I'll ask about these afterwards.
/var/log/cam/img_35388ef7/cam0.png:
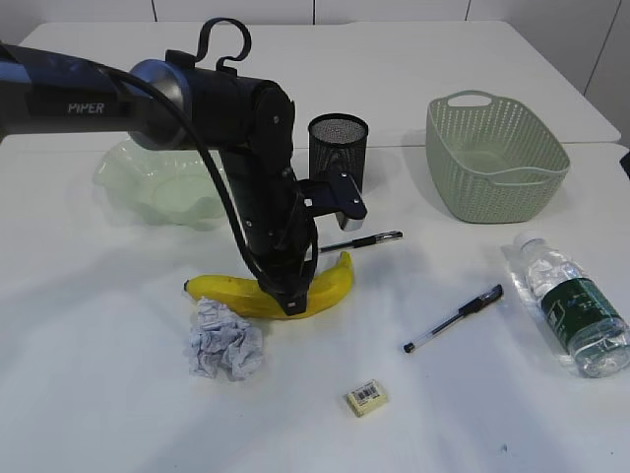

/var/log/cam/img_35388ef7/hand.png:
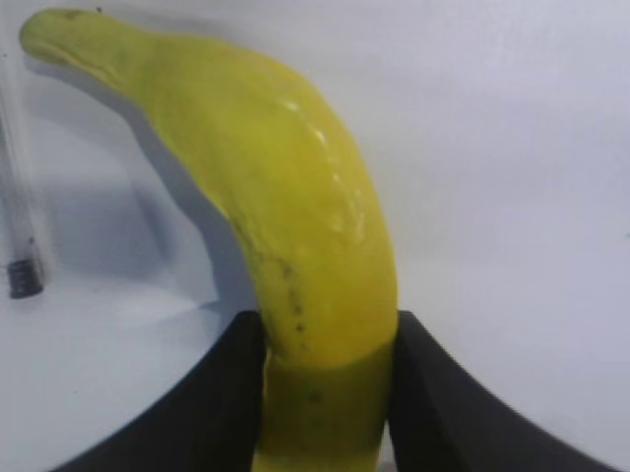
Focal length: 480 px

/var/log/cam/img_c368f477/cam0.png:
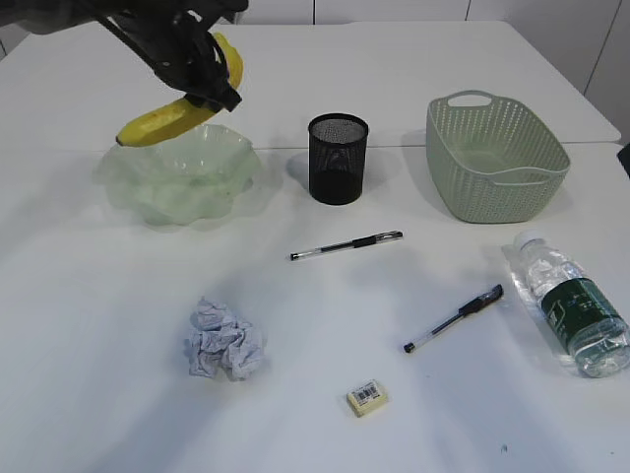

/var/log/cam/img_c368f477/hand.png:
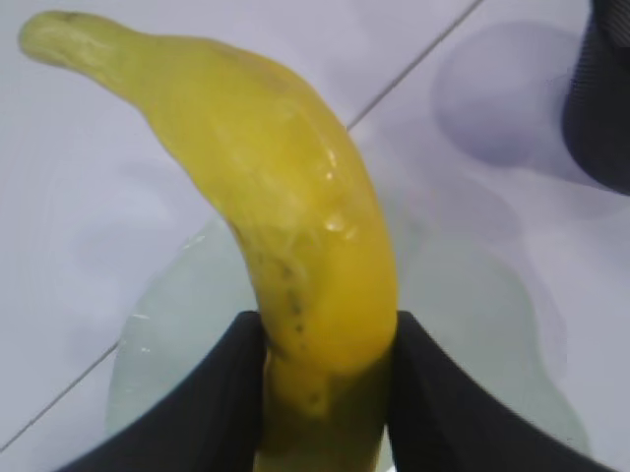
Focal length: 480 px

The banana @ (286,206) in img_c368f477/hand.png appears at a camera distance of 89 mm.
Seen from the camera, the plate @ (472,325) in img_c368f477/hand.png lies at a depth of 244 mm.
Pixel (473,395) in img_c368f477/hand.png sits 80 mm from the camera.
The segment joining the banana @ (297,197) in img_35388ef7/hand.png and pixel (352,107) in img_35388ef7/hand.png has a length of 45 mm.
